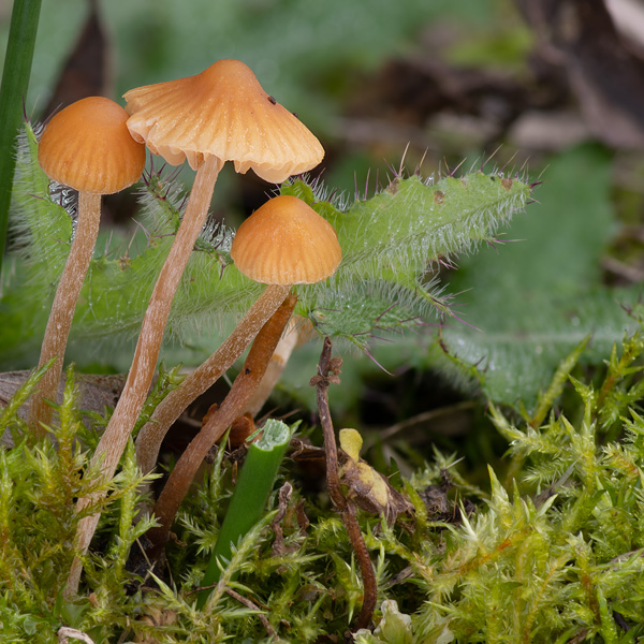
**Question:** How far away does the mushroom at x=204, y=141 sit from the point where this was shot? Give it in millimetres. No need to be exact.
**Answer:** 78 mm

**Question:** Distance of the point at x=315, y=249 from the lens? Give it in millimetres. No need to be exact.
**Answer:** 81 mm

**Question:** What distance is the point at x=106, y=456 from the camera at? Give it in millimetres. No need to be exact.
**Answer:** 88 mm

